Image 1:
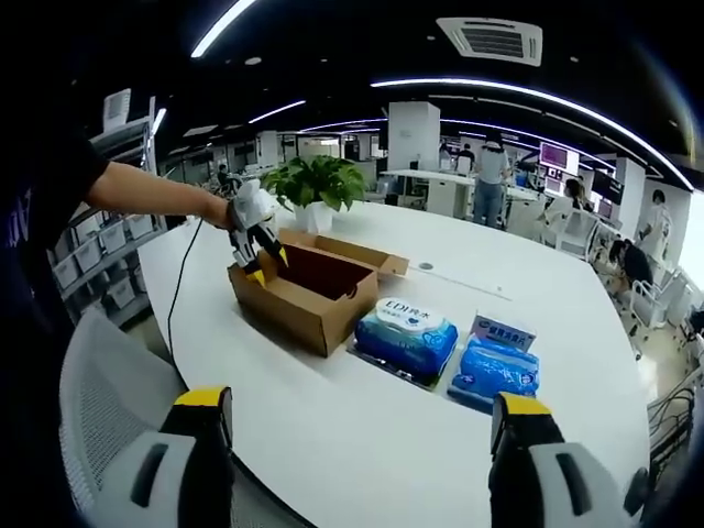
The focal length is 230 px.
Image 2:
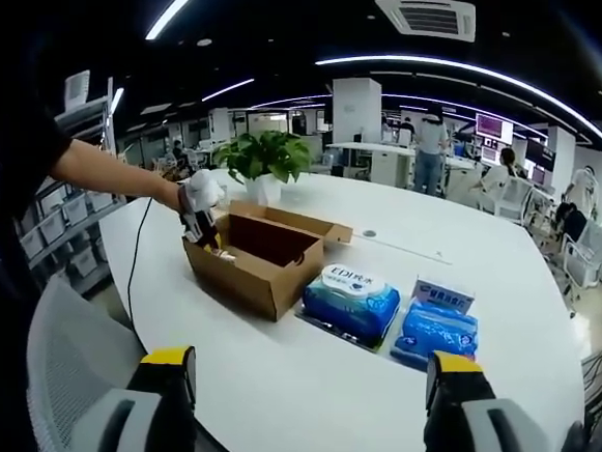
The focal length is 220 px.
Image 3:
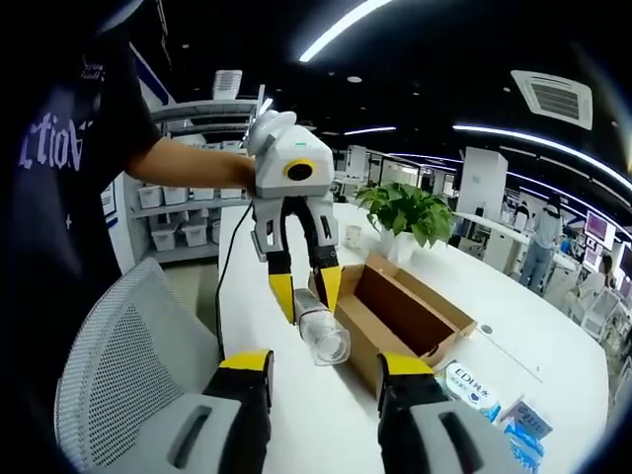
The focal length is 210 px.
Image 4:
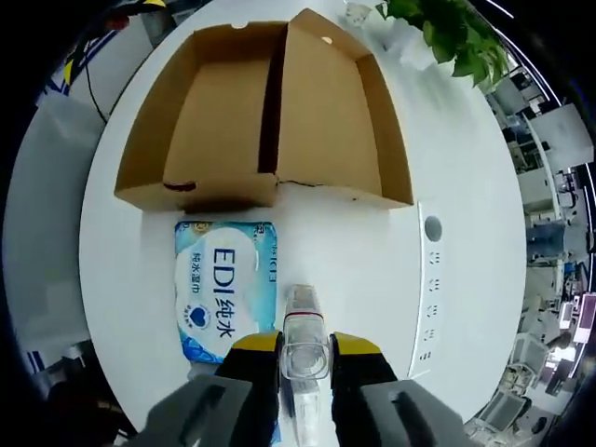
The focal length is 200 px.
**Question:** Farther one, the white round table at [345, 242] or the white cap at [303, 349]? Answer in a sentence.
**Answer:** I think the white round table.

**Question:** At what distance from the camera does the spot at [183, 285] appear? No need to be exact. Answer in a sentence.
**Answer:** The spot at [183, 285] sits about 5 in away.

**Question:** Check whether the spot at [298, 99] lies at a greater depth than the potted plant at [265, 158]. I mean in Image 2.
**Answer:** Yes

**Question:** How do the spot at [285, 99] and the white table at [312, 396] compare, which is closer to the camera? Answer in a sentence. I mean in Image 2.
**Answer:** The white table at [312, 396] sits closer.

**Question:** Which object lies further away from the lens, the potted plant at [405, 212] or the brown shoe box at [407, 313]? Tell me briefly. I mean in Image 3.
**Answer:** the potted plant

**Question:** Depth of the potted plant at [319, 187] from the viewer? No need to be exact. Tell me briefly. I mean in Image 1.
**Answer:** Estimated at 29 in.

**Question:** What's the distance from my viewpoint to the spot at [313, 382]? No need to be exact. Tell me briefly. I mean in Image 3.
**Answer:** 12 in.

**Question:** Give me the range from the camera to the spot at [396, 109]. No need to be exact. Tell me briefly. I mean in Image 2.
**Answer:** 213 in.

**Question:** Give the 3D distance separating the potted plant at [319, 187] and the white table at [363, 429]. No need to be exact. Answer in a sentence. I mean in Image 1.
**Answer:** I get 28 in.

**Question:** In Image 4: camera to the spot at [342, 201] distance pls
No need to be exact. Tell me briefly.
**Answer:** About 9 in.

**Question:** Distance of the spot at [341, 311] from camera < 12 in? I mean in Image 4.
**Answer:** Yes

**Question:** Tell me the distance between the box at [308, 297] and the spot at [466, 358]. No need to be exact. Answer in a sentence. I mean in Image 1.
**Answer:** I get 14 in.

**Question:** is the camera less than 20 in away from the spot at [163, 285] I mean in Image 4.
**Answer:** Yes

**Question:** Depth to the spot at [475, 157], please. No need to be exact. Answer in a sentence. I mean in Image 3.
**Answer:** The spot at [475, 157] sits about 155 in away.

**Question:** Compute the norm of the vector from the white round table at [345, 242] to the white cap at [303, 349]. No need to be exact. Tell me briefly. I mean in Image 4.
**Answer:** About 6 in, straight-line.

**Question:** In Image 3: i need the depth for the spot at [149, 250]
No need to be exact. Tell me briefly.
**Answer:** 75 in from the camera.

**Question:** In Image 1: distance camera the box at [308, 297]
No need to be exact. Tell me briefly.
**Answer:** About 20 in.

